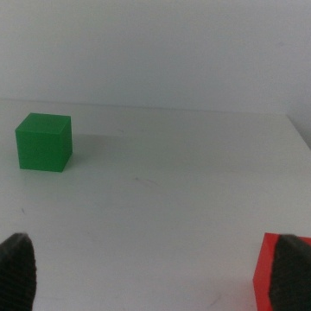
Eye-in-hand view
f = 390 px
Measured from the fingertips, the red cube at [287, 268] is 1.5 inches away.
